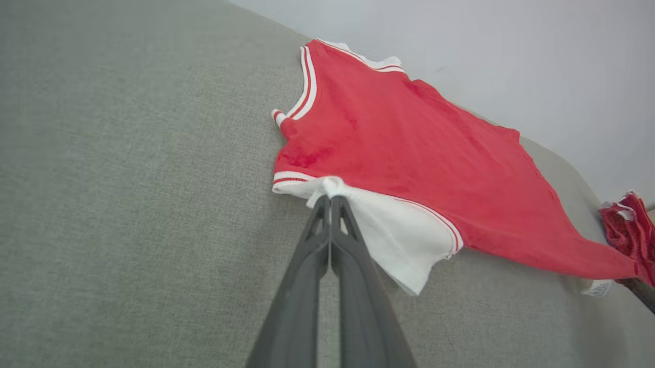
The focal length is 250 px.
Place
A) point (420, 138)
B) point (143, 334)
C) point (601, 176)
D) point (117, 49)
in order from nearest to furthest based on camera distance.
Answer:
point (143, 334), point (117, 49), point (420, 138), point (601, 176)

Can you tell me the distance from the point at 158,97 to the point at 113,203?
0.308 ft

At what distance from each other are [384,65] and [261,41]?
0.196 metres

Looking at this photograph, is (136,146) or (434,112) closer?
(136,146)

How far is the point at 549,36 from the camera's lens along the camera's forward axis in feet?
1.693

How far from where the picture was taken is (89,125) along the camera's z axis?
16.5 centimetres

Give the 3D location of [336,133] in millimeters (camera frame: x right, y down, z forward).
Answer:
(10, -43, 239)

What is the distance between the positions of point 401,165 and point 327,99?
4.17 inches

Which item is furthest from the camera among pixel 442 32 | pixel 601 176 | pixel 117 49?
pixel 601 176

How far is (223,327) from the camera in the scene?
143mm

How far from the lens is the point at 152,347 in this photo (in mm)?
127

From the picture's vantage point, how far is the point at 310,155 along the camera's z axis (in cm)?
20.8

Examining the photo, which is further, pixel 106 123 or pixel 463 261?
pixel 463 261

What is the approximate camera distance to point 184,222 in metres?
0.158

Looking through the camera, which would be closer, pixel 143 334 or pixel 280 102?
pixel 143 334

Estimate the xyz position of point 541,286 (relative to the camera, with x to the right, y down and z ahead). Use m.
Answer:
(0.231, 0.118, 0.257)

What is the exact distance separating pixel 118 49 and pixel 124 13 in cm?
7.0

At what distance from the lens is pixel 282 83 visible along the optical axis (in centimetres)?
26.3

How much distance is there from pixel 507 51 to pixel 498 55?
0.063 ft

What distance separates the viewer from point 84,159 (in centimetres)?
15.4

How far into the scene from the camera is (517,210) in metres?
0.301

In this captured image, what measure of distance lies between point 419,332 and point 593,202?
0.548 m

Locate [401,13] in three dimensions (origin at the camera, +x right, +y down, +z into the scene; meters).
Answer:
(0.154, -0.336, 0.500)
